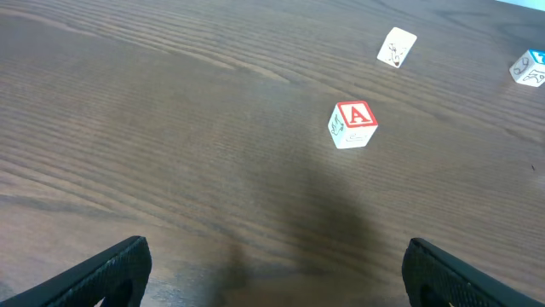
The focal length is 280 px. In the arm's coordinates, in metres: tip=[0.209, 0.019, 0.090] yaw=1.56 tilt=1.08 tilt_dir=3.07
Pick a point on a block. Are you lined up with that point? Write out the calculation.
Block: at (352, 124)
Spot straight below the gripper: (253, 298)
Gap right in the image ≈ 0.075 m
Gap up in the image ≈ 0.127 m
Image right, in the arm's axes = (cos(yaw), sin(yaw)) = (cos(1.56), sin(1.56)) = (0.011, 1.000)
Image up, in the arm's axes = (-sin(yaw), cos(yaw)) = (-1.000, 0.011)
Move = gap right × image right + gap up × image up = 0.075 × (0.011, 1.000) + 0.127 × (-1.000, 0.011) = (-0.126, 0.076) m
New position = tip + move = (0.209, 0.019) + (-0.126, 0.076) = (0.083, 0.095) m
Distance to move = √((-0.126)² + 0.076²) = 0.147 m
Lined up (within 0.02 m)? 0.147 ≥ 0.02, so no
